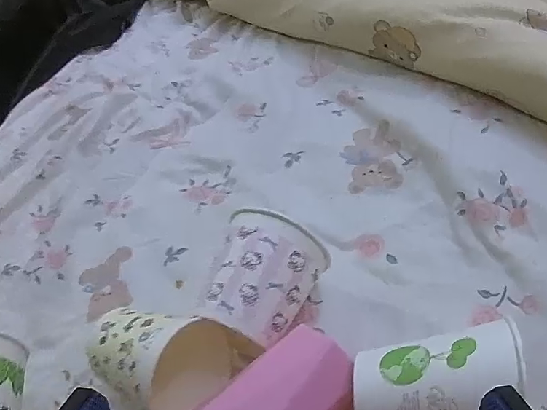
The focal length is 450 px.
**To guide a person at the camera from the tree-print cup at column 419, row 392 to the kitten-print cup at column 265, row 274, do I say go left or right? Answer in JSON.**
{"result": "left"}

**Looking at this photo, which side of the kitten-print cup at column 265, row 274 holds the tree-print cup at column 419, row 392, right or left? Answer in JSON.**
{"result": "right"}

